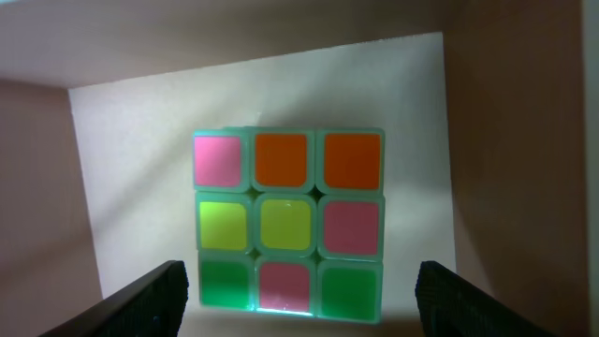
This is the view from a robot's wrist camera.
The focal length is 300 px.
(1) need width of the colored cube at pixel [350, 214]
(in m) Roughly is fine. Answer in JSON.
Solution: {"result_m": 0.02}
